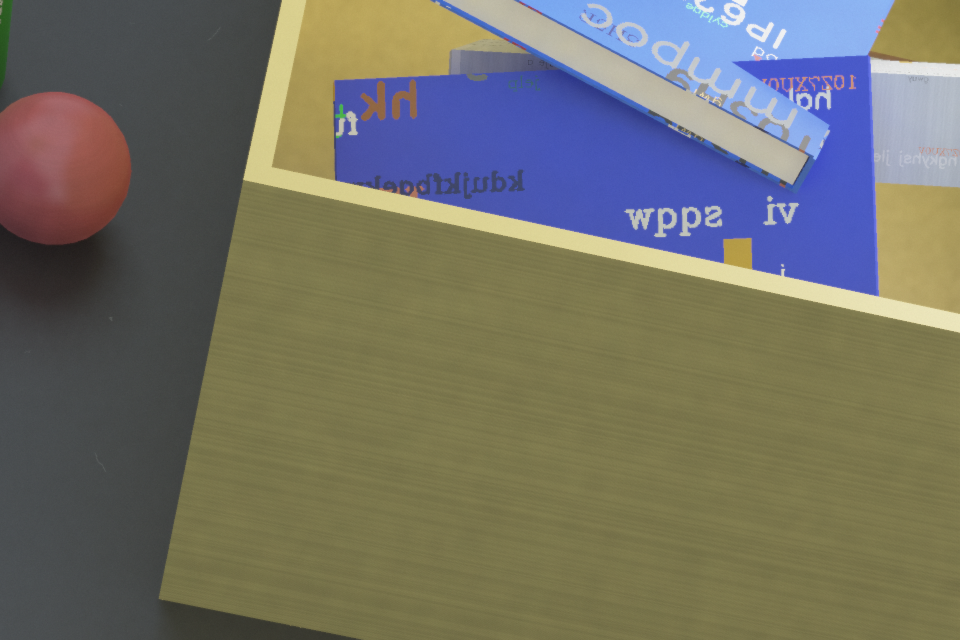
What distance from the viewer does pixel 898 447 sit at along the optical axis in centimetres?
85.6

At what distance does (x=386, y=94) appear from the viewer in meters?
0.924

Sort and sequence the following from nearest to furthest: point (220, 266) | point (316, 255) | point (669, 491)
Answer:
point (316, 255)
point (669, 491)
point (220, 266)

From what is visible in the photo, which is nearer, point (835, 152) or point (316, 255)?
point (316, 255)

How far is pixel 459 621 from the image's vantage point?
3.125 ft

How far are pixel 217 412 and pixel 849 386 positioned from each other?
0.650 feet

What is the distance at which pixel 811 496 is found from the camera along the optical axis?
87.9 cm

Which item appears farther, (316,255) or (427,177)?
(427,177)

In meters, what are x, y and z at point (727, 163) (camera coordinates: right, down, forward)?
(0.081, -0.051, 0.907)

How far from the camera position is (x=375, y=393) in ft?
2.828

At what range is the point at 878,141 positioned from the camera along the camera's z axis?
0.941 meters

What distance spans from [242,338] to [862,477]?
0.197 meters

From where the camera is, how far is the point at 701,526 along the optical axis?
2.943ft

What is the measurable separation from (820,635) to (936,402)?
0.428 ft

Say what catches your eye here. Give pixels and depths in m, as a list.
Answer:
- ball (60, 168): 1.008 m

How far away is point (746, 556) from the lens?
2.975 feet

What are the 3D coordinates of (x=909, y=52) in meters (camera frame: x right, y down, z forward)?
(0.186, -0.116, 1.206)

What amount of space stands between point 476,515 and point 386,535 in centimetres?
3.4
